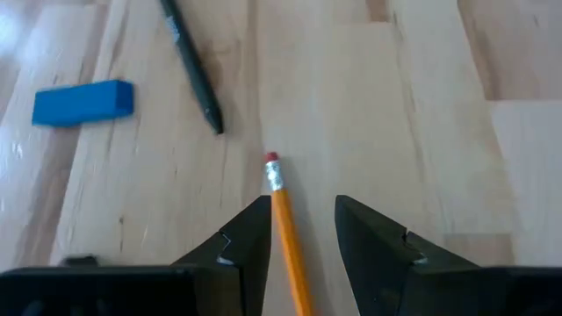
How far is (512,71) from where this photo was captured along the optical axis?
0.564ft

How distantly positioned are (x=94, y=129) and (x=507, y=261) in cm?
22.6

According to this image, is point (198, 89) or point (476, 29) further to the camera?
point (476, 29)

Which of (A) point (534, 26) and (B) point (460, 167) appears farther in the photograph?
(A) point (534, 26)

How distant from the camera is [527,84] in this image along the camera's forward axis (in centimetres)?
16.9

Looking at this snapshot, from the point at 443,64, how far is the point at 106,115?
0.659 ft

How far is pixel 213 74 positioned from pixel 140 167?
0.07 m

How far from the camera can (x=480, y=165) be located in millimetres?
152

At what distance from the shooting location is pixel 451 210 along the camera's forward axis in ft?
0.47

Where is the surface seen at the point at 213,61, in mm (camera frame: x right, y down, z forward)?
(-42, -61, 174)

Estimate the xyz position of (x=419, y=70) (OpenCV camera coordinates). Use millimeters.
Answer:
(83, -55, 172)

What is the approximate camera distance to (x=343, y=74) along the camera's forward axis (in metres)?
0.17

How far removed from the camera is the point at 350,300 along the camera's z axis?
5.12 inches

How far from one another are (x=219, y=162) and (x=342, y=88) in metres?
0.08

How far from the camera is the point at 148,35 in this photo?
0.18 meters

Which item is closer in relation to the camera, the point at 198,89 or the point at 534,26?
the point at 198,89

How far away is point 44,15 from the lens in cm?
18.6
